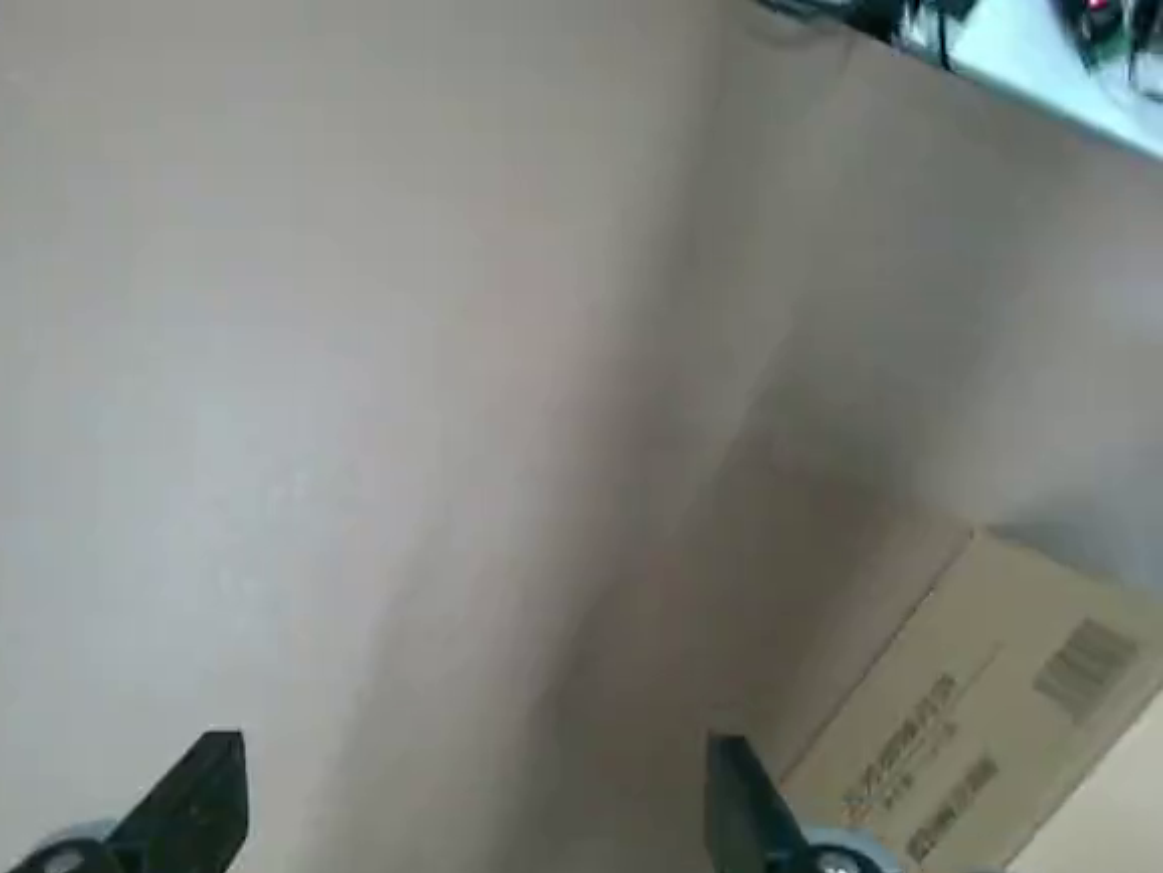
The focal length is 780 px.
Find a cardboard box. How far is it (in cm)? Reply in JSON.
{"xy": [1027, 662], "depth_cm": 50.1}
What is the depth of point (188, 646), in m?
0.586
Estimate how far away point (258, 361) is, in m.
0.549
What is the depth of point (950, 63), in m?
0.539
